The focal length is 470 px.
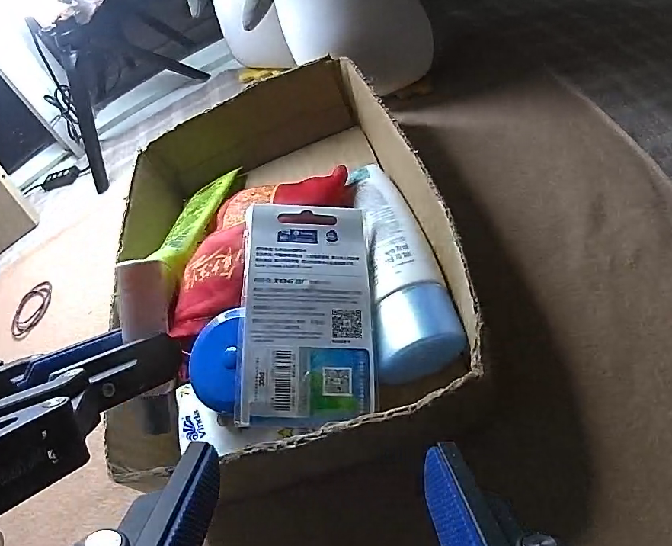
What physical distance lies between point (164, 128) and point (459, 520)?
19.94 inches

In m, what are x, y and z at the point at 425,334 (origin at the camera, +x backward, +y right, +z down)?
(-0.190, 0.037, 0.025)

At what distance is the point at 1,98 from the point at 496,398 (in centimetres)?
66.3

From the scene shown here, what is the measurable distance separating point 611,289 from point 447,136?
159 millimetres

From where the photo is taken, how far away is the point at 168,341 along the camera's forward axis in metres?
0.169

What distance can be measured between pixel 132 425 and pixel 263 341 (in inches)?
3.12

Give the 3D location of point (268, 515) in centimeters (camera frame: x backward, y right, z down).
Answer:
(-20.3, -3.2, 11.6)

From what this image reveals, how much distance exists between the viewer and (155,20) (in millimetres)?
485

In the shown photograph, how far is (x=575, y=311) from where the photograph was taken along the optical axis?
21.3 cm

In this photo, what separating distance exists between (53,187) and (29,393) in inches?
20.13

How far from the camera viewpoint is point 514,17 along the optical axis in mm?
405

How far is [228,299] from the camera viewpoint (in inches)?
8.80

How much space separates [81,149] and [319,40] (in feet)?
1.261

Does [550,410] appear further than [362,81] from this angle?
No

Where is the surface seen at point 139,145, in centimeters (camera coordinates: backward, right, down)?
(-48.7, -22.0, -15.0)

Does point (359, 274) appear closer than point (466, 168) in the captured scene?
Yes

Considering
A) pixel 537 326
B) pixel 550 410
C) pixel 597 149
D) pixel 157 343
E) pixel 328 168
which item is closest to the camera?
pixel 157 343

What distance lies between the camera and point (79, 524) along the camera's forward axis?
0.751ft

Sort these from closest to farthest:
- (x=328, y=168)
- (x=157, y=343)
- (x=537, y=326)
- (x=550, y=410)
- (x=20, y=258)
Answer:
(x=157, y=343) < (x=550, y=410) < (x=537, y=326) < (x=328, y=168) < (x=20, y=258)

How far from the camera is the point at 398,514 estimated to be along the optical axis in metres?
0.185

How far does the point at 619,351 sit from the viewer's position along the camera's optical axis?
0.635 feet

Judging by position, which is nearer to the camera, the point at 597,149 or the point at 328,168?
the point at 597,149

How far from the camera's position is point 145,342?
0.161 m
